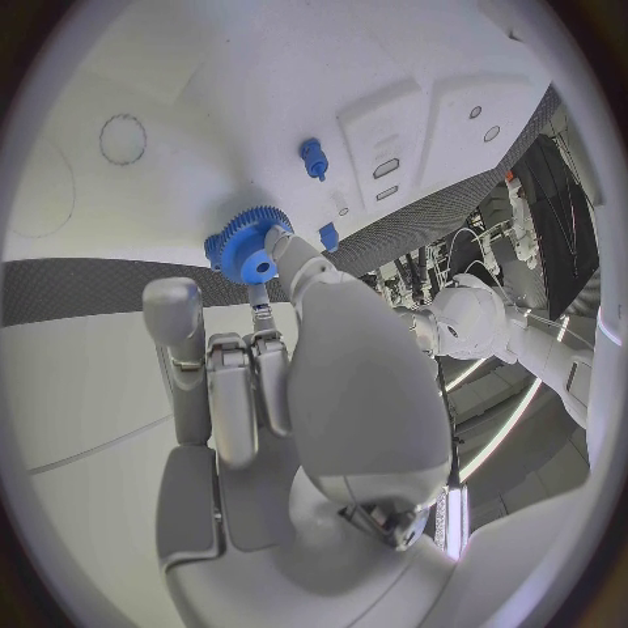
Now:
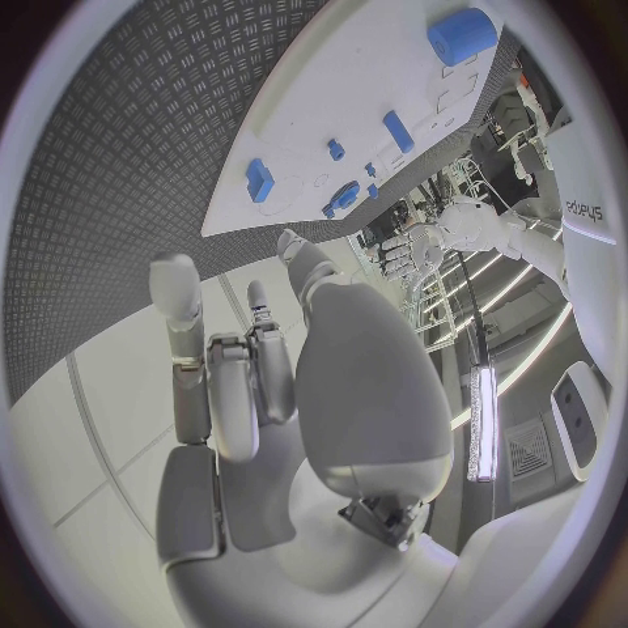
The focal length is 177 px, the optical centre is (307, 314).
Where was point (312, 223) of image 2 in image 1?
[205, 273]
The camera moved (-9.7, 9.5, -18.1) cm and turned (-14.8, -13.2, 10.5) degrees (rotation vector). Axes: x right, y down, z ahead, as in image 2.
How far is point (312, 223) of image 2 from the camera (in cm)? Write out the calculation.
Match in image 1: (205, 273)
Lens distortion: too large to triangulate
Depth by eye ≈ 38.2 cm
